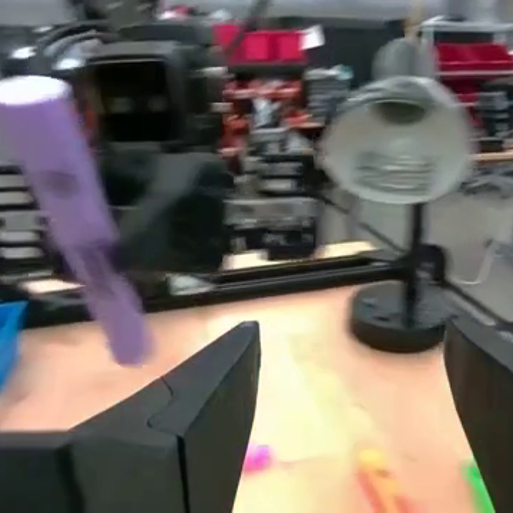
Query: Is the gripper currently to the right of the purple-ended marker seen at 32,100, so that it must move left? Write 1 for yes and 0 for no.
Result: 1
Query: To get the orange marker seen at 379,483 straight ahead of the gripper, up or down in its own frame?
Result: down
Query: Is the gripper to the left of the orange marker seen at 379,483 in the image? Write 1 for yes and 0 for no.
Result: 1
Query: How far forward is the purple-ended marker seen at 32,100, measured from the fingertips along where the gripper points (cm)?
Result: 3.2 centimeters
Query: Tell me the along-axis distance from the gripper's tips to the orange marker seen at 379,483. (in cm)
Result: 16.3 centimeters
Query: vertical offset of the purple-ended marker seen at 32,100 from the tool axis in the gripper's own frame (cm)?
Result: 5.2 centimeters up
